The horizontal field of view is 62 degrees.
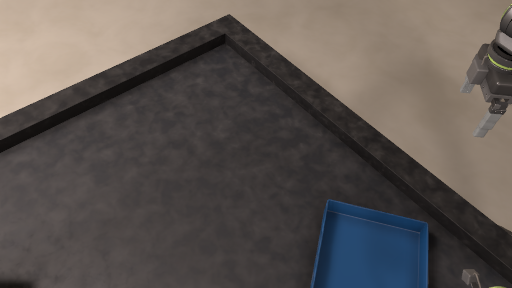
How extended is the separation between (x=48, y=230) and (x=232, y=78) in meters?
0.790

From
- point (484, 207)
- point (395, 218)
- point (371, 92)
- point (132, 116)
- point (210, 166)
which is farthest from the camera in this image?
point (371, 92)

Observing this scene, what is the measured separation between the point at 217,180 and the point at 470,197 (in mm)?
1619

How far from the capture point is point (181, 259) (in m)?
1.143

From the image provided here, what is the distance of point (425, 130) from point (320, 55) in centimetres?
87.2

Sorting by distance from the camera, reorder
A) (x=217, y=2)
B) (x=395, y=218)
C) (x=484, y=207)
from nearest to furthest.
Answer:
(x=395, y=218) < (x=484, y=207) < (x=217, y=2)

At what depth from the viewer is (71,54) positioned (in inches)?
112.88

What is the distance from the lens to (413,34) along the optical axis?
3.150 meters

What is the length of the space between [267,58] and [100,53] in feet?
5.662

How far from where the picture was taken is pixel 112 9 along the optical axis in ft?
10.467

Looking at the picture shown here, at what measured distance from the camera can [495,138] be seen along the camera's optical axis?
255.9 centimetres

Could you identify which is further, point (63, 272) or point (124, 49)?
point (124, 49)

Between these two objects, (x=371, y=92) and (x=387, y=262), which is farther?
(x=371, y=92)

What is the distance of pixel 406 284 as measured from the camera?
3.675ft

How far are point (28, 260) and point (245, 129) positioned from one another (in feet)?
2.399

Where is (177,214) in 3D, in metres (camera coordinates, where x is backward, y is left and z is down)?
(-1.225, 0.224, 0.202)

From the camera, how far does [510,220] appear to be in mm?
2218

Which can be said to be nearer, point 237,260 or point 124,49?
point 237,260

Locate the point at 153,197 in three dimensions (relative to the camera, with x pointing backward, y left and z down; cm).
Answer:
(-125.6, 30.1, 15.7)

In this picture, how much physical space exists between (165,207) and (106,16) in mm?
2355

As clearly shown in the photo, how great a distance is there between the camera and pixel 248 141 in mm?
1399

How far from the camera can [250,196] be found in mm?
1271

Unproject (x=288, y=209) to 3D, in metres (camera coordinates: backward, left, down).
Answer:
(-1.249, -0.095, 0.191)
